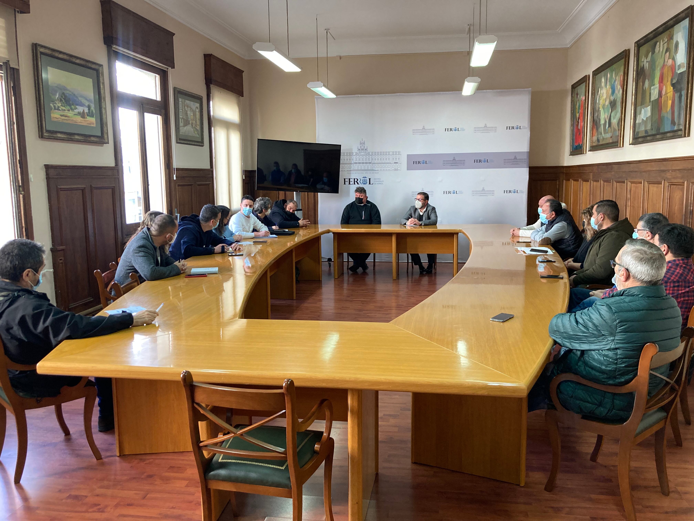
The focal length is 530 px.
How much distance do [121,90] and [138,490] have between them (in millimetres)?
4779

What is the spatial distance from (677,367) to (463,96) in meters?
6.77

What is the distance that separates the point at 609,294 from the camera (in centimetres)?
306

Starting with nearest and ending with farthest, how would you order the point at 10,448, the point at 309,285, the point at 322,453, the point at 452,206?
the point at 322,453
the point at 10,448
the point at 309,285
the point at 452,206

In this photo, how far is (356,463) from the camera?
2.04 meters

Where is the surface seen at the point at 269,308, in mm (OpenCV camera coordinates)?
(-756, 475, 5219)

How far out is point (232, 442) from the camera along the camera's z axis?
2.04m

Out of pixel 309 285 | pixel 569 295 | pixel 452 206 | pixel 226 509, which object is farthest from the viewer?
pixel 452 206

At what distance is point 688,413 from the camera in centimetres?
309

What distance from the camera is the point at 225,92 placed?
27.7ft

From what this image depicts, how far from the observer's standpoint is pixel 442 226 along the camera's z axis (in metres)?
7.45

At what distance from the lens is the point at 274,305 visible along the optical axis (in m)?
5.98

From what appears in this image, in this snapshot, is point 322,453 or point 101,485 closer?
point 322,453

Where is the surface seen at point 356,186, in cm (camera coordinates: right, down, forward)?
(16, -123, 885)

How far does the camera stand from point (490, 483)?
2.50 meters

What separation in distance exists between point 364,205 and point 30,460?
6108 millimetres

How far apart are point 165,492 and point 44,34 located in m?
4.25

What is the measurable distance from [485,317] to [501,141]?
6255mm

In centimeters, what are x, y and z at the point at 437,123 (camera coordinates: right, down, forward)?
(145, -219, 852)

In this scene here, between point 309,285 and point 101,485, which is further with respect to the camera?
point 309,285

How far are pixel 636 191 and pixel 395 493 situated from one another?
467 cm

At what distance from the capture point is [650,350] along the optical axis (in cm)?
203
